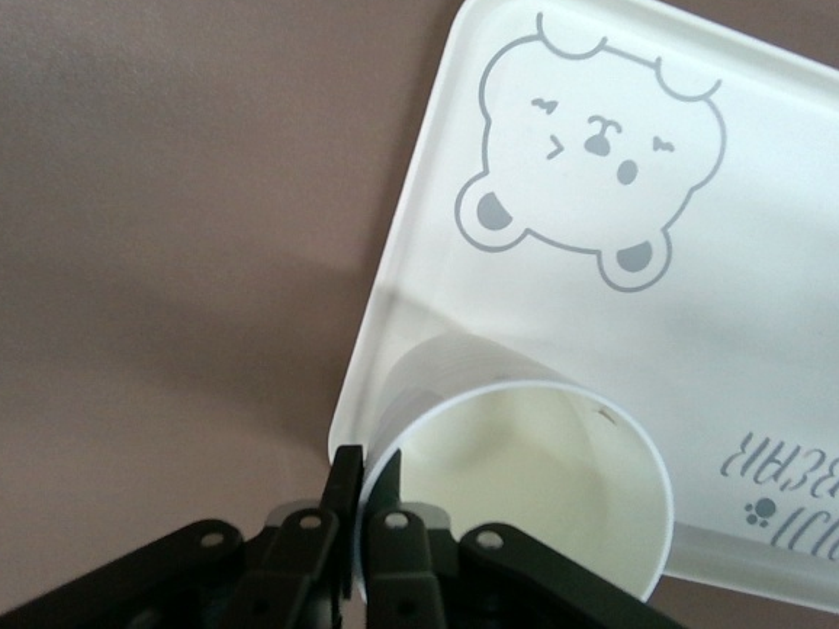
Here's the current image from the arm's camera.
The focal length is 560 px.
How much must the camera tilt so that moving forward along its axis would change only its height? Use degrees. 16 degrees
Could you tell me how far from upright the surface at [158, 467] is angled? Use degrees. 90 degrees
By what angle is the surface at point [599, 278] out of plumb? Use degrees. 89 degrees
